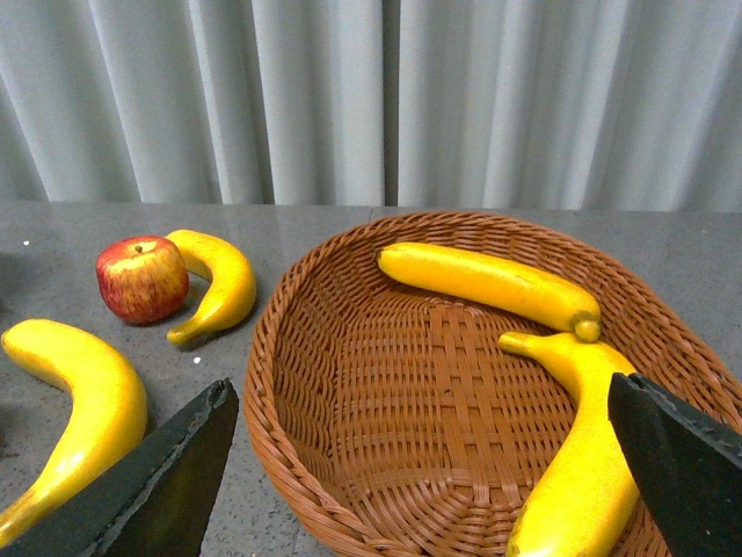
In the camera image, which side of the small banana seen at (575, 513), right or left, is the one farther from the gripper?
right
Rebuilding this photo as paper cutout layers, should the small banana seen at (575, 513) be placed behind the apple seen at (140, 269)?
no
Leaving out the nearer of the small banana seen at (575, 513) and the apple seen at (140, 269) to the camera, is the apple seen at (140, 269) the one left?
yes
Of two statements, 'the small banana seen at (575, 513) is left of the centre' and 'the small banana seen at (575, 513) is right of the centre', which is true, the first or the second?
the second
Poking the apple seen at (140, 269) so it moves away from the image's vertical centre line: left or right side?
right
